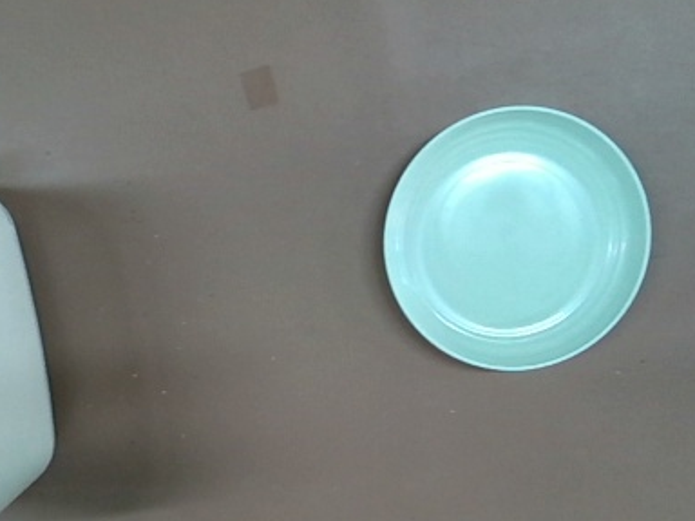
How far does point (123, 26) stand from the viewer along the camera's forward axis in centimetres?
53.9

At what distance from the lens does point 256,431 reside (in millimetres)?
566

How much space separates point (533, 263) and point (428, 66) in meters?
0.172

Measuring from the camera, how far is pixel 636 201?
545 millimetres

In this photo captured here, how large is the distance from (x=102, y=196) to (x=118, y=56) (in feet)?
0.356

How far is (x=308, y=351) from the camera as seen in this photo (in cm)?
56.3

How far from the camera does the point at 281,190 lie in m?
0.552

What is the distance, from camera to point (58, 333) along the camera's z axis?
554 mm

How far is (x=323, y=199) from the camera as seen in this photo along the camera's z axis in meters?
0.554

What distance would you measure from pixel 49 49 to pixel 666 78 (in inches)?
18.64

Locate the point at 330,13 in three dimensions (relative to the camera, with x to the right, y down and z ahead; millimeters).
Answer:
(-14, -187, 544)

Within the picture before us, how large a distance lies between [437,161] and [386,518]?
29.2 cm

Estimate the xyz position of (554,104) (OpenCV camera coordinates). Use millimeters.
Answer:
(157, -119, 555)

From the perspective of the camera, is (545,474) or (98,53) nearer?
(98,53)

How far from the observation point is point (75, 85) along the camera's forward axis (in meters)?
0.540

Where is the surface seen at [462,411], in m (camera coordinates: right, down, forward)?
(0.092, 0.123, 0.571)

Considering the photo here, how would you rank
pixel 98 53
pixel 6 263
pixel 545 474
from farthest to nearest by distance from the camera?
pixel 545 474, pixel 98 53, pixel 6 263

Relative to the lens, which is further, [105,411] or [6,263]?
[105,411]

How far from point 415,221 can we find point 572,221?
0.121 meters

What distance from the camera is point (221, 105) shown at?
0.546 meters

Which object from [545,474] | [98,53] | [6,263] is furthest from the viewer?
[545,474]

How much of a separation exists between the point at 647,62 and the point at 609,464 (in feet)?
1.036
